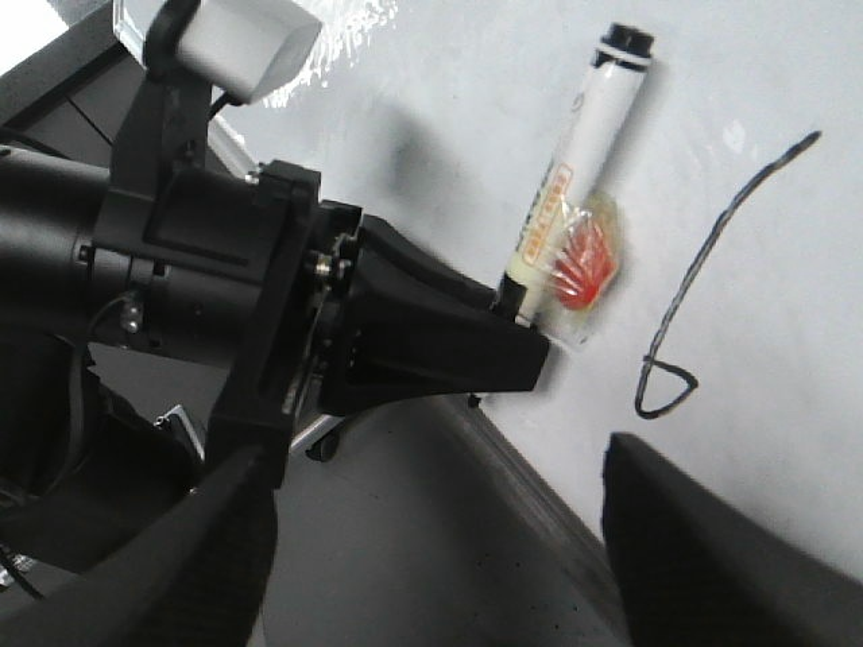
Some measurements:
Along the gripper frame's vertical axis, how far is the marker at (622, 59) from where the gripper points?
Up by 0.071 meters.
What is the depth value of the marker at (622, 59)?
0.195 meters.
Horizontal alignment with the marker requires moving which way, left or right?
Right.
